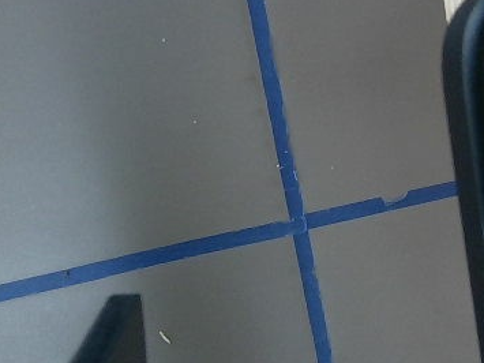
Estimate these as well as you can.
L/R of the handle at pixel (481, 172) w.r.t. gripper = right
